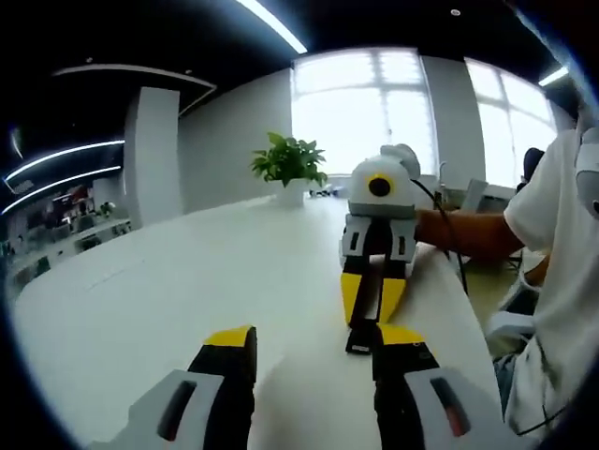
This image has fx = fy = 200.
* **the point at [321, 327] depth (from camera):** 0.16 m
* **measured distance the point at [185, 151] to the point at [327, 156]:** 2.58 m
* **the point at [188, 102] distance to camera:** 2.38 m
